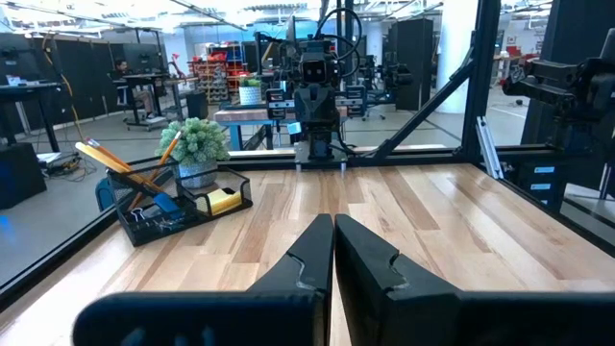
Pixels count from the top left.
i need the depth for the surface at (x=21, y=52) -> Close to 3513mm.
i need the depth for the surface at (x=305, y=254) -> Close to 73mm.
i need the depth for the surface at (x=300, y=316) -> Close to 35mm.
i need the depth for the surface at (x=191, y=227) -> Close to 521mm.
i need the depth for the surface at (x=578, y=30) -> Close to 2329mm.
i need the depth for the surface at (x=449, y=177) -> Close to 684mm.
